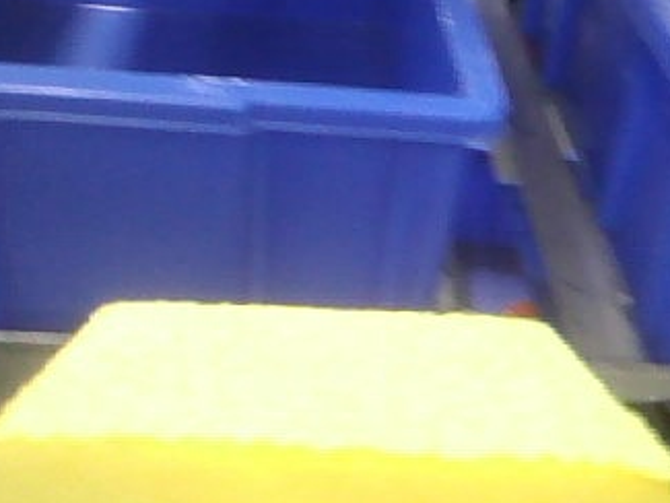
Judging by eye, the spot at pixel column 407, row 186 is 490 millimeters from the camera.
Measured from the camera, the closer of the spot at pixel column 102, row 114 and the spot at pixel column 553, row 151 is the spot at pixel column 102, row 114.
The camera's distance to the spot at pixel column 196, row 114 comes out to 453 millimeters.
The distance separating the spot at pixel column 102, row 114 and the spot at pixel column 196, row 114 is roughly 42 millimeters.
